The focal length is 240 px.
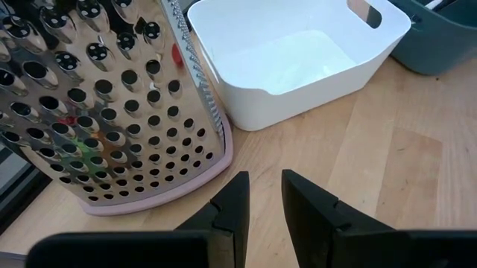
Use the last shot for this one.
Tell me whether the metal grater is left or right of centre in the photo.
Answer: Left
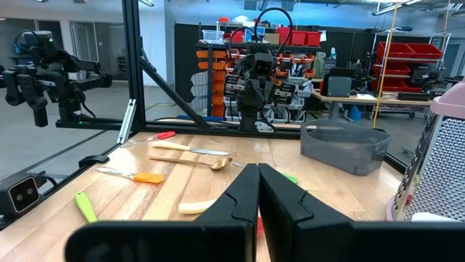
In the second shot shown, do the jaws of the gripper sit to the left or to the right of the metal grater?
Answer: Left
